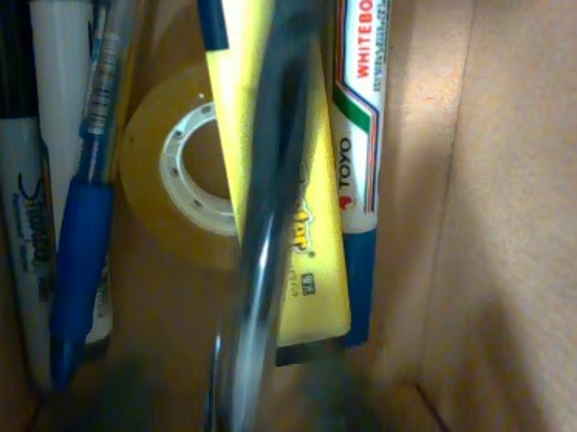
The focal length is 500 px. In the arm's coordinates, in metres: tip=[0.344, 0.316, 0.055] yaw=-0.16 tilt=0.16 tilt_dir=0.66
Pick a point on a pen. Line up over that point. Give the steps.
Pen: at (113, 27)
Going straight down, the gripper lands at: (217, 261)
Offset right in the picture ≈ -0.024 m
Offset up in the picture ≈ 0.061 m
Picture right, in the arm's axes = (cos(yaw), sin(yaw)) = (cos(-0.16), sin(-0.16)) = (0.987, -0.159)
Picture up, in the arm's axes = (-sin(yaw), cos(yaw)) = (0.159, 0.987)
Move = offset right · picture right + offset up · picture up = -0.024 · (0.987, -0.159) + 0.061 · (0.159, 0.987) = (-0.014, 0.064) m
Target = tip + move = (0.344, 0.316) + (-0.014, 0.064) = (0.330, 0.380) m
Distance to move = √((-0.014)² + 0.064²) = 0.066 m
Lined up before the move (within 0.02 m)? 0.066 ≥ 0.02, so no
